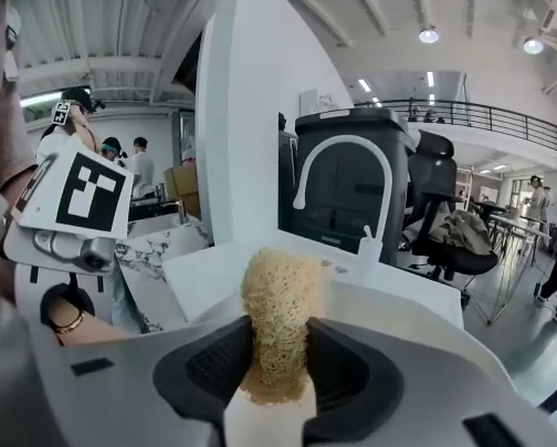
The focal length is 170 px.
[request] What's the distance to the tan scrubber at (x=282, y=300) from the camera position (centimeters)?
[reply] 8.9 centimetres
[request] The tan scrubber at (x=282, y=300) from the spot at pixel (x=213, y=217), distance (centimeters)?
[reply] 72.7 centimetres
[request] The spot at pixel (x=223, y=363) — depth (centimeters)?
[reply] 7.0 centimetres
[request] Could you estimate how far the spot at pixel (x=359, y=260) is from the camera (centimeters)?
[reply] 41.0 centimetres
[request] Give me the depth of the spot at pixel (x=313, y=312). Give it in centimeters.
[reply] 9.2 centimetres
[request] Is the spot at pixel (x=376, y=253) less than 90 centimetres away from where the picture was taken? Yes or no?
[reply] yes
[request] How far away from the viewer does the spot at pixel (x=405, y=287) sit (centimeters)?
[reply] 35.0 centimetres
[request] Depth comparison between the spot at pixel (x=401, y=103) and the spot at pixel (x=213, y=217): which is farther?
[reply] the spot at pixel (x=401, y=103)
